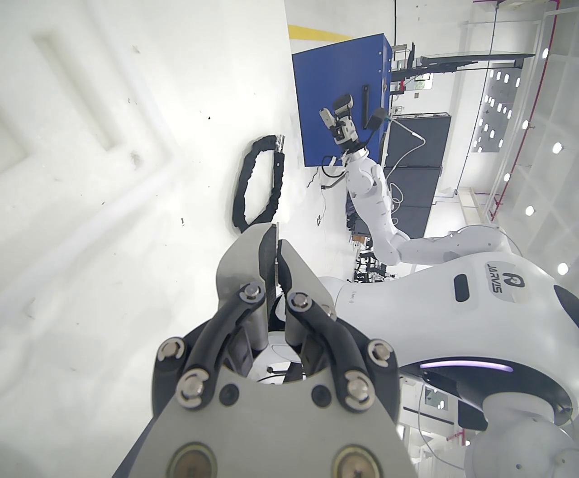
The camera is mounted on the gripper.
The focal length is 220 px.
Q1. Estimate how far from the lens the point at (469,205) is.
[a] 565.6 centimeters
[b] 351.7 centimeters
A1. a

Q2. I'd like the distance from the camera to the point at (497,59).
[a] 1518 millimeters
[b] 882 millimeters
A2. a

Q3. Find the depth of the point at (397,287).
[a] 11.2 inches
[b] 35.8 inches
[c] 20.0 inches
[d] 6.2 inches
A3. c

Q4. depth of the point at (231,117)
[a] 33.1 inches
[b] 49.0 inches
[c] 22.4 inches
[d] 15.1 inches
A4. d

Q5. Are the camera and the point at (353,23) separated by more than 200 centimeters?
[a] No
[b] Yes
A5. b

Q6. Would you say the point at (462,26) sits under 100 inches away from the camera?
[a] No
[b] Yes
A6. a

